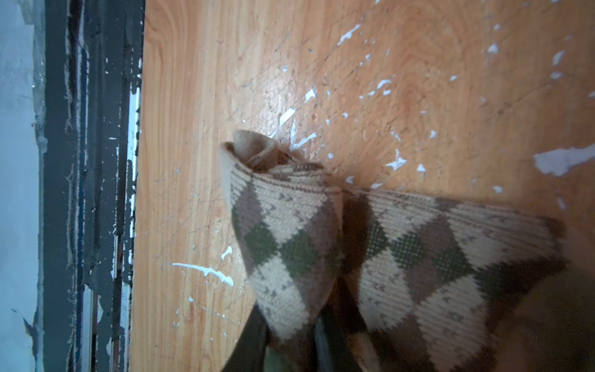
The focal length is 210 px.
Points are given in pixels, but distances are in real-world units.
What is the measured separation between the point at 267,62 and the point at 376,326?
0.435 ft

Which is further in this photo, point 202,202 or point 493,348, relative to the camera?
point 202,202

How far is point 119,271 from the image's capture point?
17.2cm

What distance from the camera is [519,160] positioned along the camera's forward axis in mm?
84

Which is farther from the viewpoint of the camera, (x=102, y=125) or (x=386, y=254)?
(x=102, y=125)

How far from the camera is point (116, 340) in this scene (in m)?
0.18

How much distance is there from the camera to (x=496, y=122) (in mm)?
86

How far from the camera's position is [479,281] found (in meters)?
0.08

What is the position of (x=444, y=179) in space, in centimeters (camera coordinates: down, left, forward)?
(0.0, -6.8, 9.2)

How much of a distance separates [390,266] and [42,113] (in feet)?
0.99

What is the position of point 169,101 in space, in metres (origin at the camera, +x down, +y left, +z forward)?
(-0.050, 0.082, 0.142)

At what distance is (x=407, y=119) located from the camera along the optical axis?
0.315 ft

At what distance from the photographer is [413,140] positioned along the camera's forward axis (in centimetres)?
9.6

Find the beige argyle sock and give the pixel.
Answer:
[290,241]

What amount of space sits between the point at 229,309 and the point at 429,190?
131 mm

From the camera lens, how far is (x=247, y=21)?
0.394 ft

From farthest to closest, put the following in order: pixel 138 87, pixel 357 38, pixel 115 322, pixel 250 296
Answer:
pixel 115 322 → pixel 138 87 → pixel 250 296 → pixel 357 38

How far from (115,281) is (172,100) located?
0.493 feet
